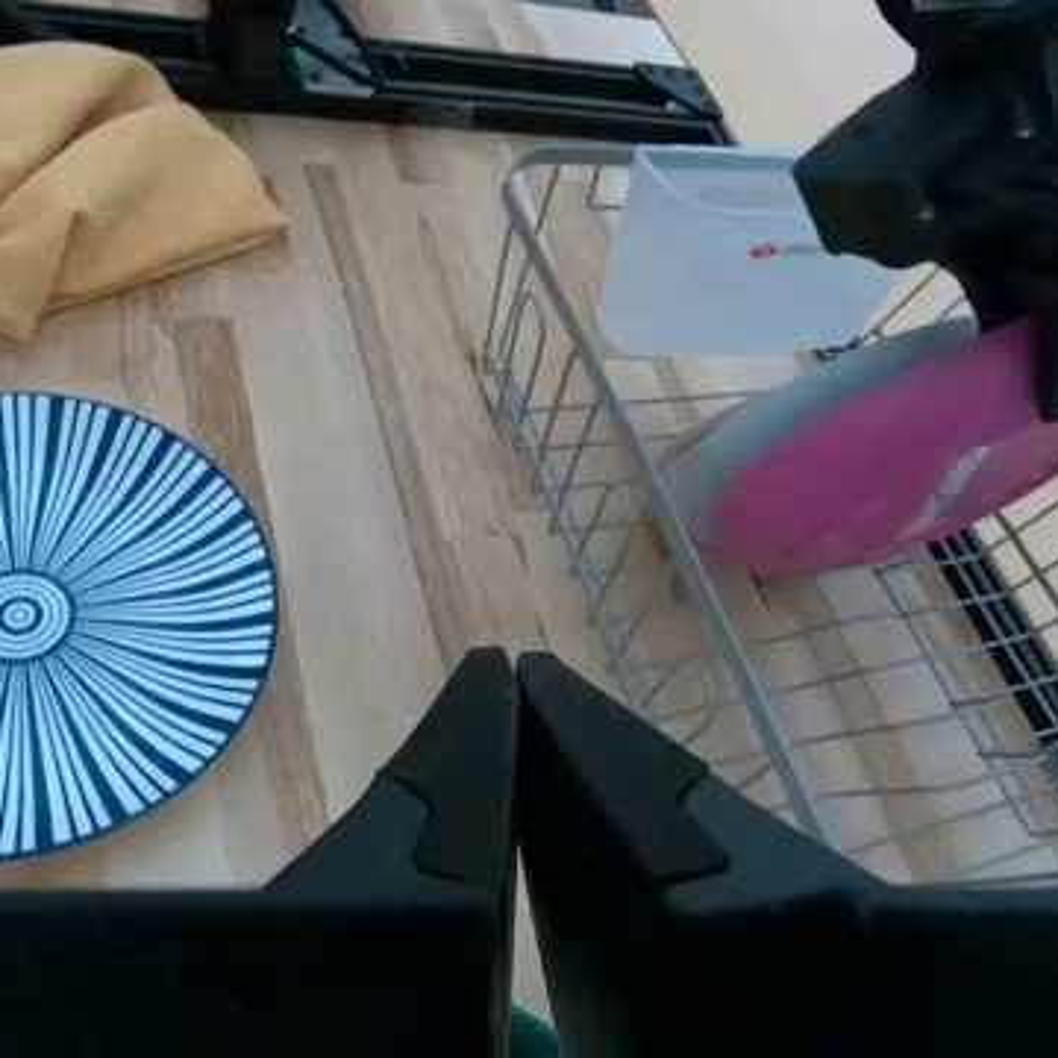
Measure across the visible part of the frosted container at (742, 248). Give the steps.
Physical span ~ 12.0 cm
Edges: (750, 151), (750, 357)
Span in the image = 357 - 151 = 206 px
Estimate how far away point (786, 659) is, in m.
0.515
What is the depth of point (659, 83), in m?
0.784
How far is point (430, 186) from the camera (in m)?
0.665
